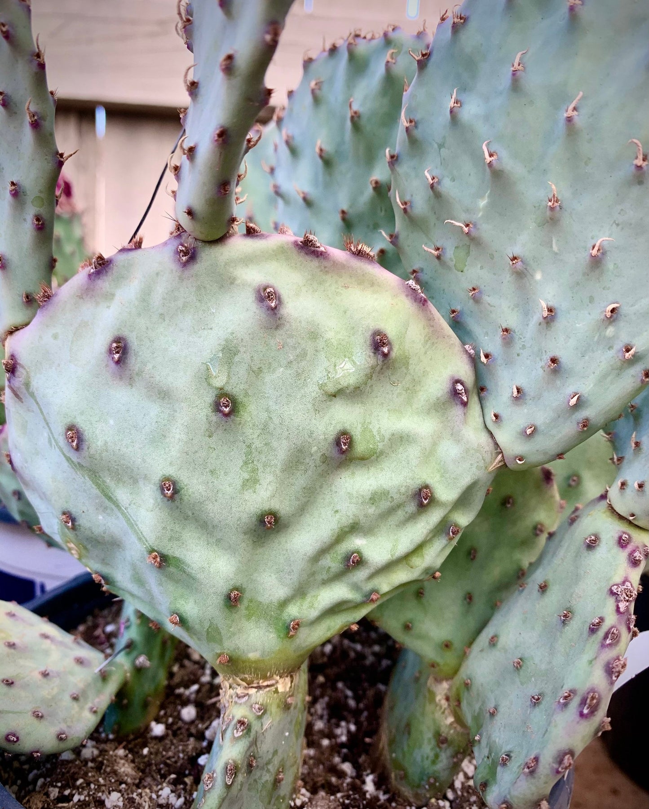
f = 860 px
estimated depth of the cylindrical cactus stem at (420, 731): 311 mm
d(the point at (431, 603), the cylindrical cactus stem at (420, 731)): 49 mm
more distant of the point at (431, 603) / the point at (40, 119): The point at (431, 603)
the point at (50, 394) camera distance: 243 mm
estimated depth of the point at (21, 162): 248 mm
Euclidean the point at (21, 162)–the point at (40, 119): 14 mm
